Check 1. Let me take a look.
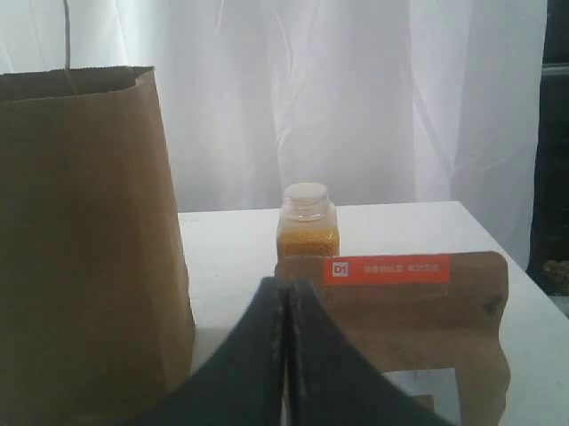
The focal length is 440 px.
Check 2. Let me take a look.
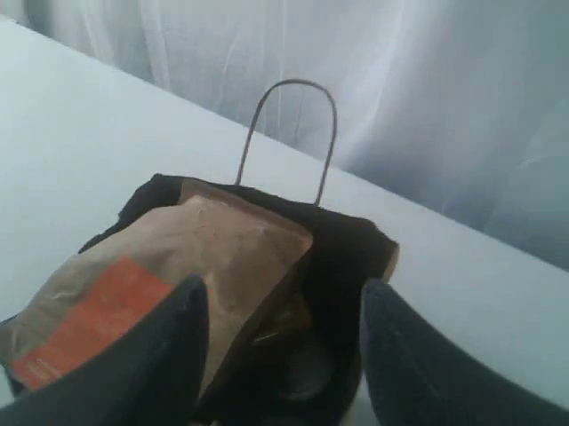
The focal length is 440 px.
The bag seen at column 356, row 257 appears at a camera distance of 35.4 centimetres.
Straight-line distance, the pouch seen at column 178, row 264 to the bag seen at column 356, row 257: 14.4 centimetres.
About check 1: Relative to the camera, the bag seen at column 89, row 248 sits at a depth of 24.5 centimetres.
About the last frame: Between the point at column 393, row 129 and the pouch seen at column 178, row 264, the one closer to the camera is the pouch seen at column 178, row 264.
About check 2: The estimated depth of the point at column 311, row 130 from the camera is 89.0 centimetres.
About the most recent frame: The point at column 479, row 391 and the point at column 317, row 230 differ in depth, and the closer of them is the point at column 479, row 391.
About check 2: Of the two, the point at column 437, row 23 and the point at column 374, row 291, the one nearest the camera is the point at column 374, row 291.
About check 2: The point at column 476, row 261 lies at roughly 67.8 centimetres from the camera.
